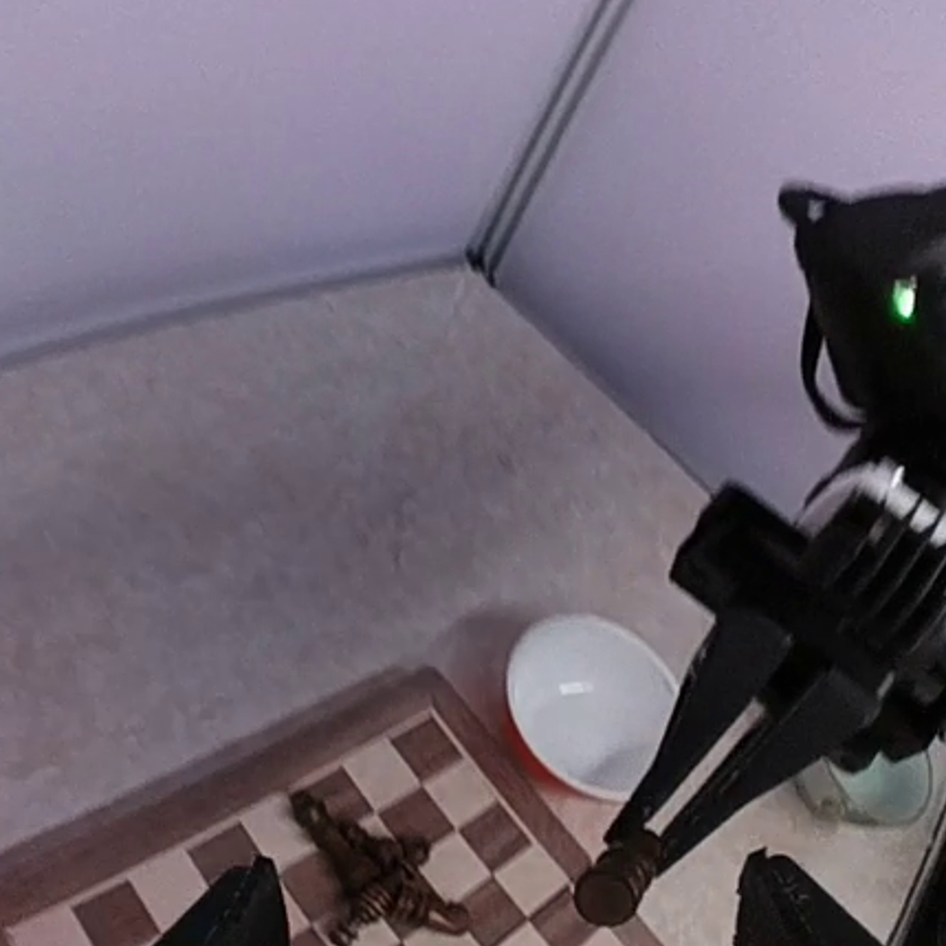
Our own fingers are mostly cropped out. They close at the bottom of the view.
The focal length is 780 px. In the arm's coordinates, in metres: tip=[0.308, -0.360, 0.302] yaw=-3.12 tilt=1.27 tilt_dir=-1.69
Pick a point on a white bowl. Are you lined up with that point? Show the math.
White bowl: pixel (592, 694)
Going straight down, the gripper lands: below the image
Offset right in the image ≈ 0.172 m
Offset up in the image ≈ 0.220 m
Image right, in the arm's axes = (cos(yaw), sin(yaw)) = (cos(-3.12), sin(-3.12)) = (-1.000, -0.022)
Image up, in the arm's axes = (-sin(yaw), cos(yaw)) = (0.022, -1.000)
Move = offset right × image right + offset up × image up = 0.172 × (-1.000, -0.022) + 0.220 × (0.022, -1.000) = (-0.167, -0.224) m
New position = tip + move = (0.308, -0.360) + (-0.167, -0.224) = (0.141, -0.584) m
Length of the move = √((-0.167)² + (-0.224)²) = 0.279 m
Lined up (within 0.02 m)? 0.279 ≥ 0.02, so no
